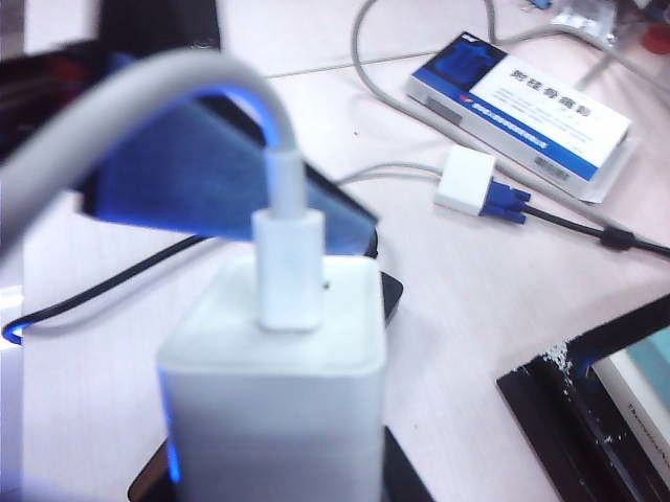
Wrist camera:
(1) If this photo were cropped to just its right half, would most of the adapter survive the crop?
Solution: yes
(2) If a finger tracing straight across the picture must touch the adapter before the white charger, does it start from the left or right?
Solution: right
(3) If the camera were focused on the adapter, would switching to the white charger mean focusing farther away?
Solution: no
